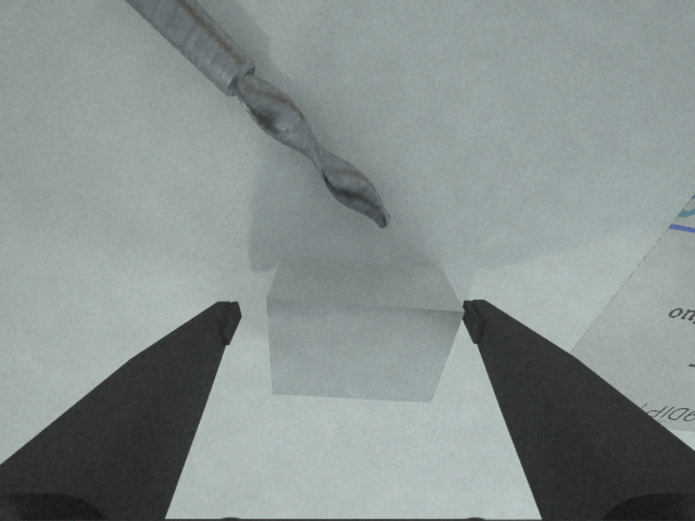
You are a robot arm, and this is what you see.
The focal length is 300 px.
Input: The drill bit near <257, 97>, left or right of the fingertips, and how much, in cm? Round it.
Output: I'd say 3 cm left.
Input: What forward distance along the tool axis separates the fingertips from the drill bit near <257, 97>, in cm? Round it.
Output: I'd say 1 cm.
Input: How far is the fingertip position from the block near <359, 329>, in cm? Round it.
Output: 1 cm.
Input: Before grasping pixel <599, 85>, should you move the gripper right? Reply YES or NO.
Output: YES
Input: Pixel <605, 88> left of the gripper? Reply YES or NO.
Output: NO
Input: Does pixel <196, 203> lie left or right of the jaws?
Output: Left, as far as I can tell.
